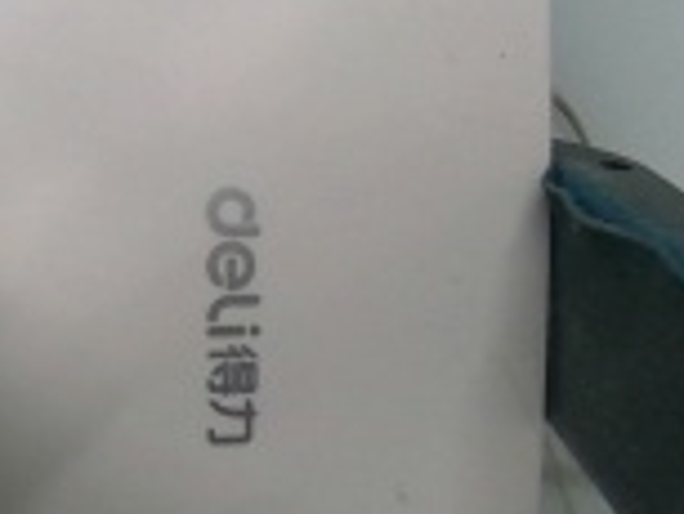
Along the camera's viewing axis, the eraser located at (216,24) is 96 mm out.
The spot at pixel (570,279) has a depth from the camera of 101 mm.
The distance between the lens and the spot at pixel (15,279) is 92 mm.
From the lens, the spot at pixel (266,404) is about 97 mm away.
The spot at pixel (82,368) sits 93 mm from the camera.
The direct distance between the spot at pixel (570,279) and the eraser located at (216,24) works out to 43 mm.
From the viewpoint of this photo, the spot at pixel (38,355) is 92 mm away.
The distance between the camera and the spot at pixel (118,332) comes out to 94 mm.
